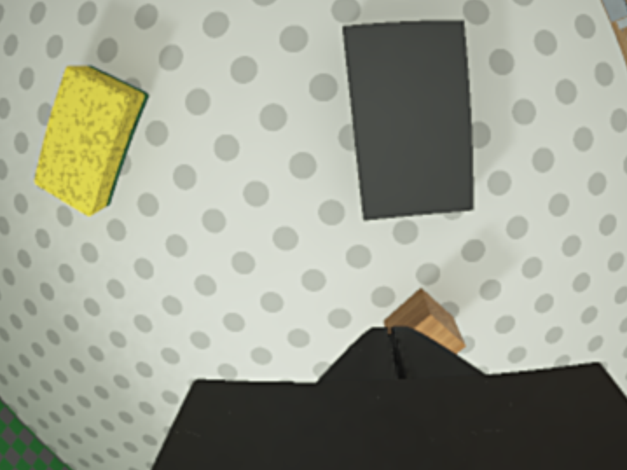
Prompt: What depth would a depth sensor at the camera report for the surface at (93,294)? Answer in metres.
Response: 0.292

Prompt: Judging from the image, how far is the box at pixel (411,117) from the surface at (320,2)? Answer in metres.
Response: 0.090

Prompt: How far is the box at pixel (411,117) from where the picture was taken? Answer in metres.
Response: 0.204

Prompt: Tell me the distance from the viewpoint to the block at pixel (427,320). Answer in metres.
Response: 0.235

